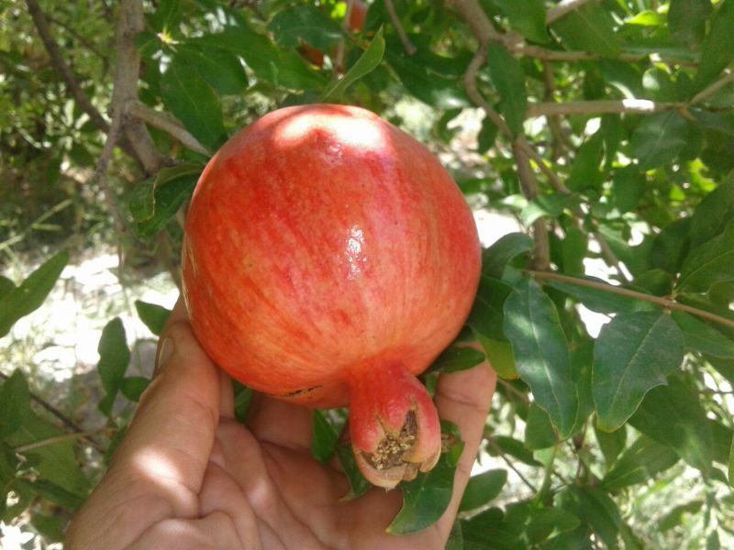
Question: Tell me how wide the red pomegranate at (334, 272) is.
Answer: about 3.7 in

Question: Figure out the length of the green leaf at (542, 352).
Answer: about 2.0 in

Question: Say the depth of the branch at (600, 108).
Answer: about 17.4 in

